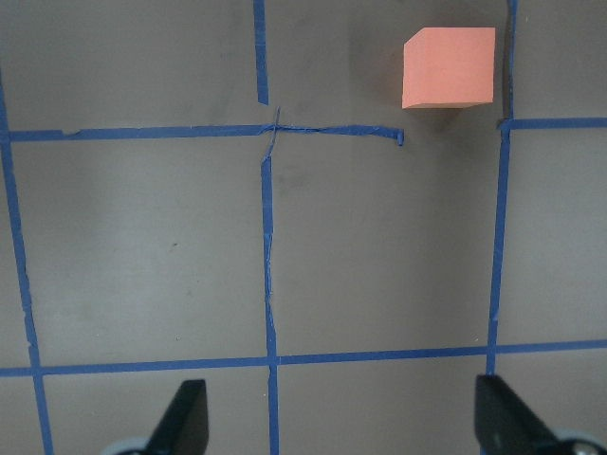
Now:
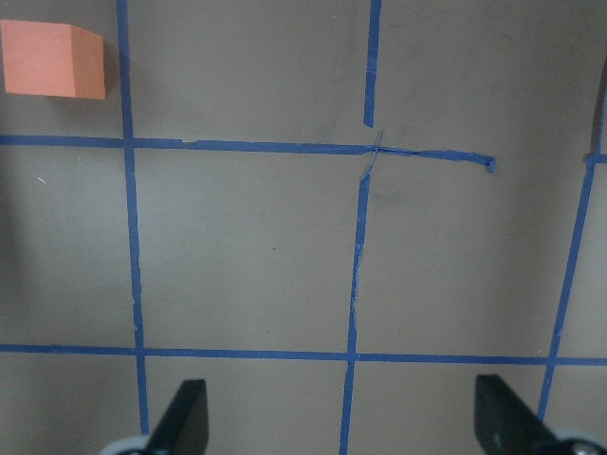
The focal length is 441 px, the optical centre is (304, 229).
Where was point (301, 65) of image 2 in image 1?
[184, 43]
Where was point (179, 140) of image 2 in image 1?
[60, 131]
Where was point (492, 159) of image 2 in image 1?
[400, 132]
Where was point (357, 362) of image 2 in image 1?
[279, 366]
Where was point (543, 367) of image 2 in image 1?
[484, 357]
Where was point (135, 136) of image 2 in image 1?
[10, 128]
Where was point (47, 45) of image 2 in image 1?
out of view
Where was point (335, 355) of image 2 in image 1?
[254, 361]
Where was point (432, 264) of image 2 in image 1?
[349, 251]
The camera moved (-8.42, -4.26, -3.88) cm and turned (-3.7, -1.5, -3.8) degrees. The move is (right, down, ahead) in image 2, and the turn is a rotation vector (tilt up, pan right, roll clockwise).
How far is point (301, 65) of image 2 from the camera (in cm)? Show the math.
In image 1: (184, 43)
Lens distortion: small
With the camera's turn undone = (184, 43) rotated by (3.7, 1.5, 3.8) degrees = (207, 2)
Shift in x = 207 - 301 = -94 px
Pixels from centre = 207 - 304 = -97 px
Depth = (focal length * move right - pixels from centre * move ahead) / shift = (441 * (-8.42) - (-97) * (-3.88)) / (-94) = (-3713.22 - 376.36) / (-94) = -4089.58 / (-94) = 43.5 cm
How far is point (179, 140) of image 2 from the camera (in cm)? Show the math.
In image 1: (60, 131)
Lens distortion: small
With the camera's turn undone = (60, 131) rotated by (3.7, 1.5, 3.8) degrees = (79, 86)
Shift in x = 79 - 179 = -100 px
Pixels from centre = 79 - 304 = -225 px
Depth = (focal length * move right - pixels from centre * move ahead) / shift = (441 * (-8.42) - (-225) * (-3.88)) / (-100) = (-3713.22 - 873) / (-100) = -4586.22 / (-100) = 45.9 cm
